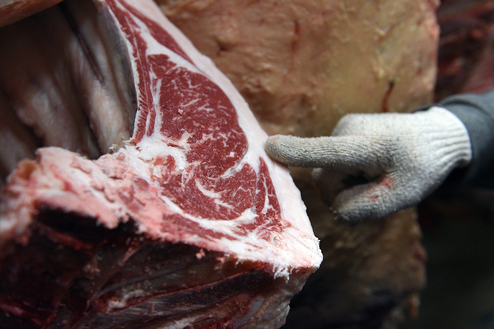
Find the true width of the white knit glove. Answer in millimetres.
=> 96 millimeters
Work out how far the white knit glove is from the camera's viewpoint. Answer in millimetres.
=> 447 millimeters
